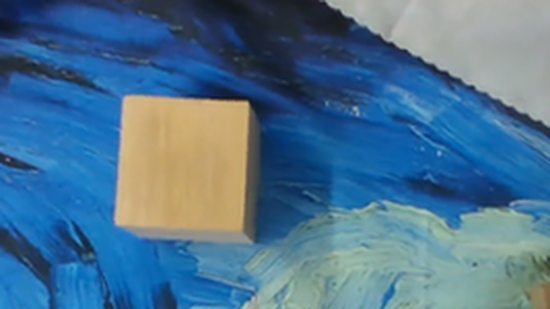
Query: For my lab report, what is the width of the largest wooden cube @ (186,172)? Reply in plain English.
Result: About 2.4 inches.
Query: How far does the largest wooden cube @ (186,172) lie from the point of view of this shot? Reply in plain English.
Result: It's roughly 16.4 inches from the lens.
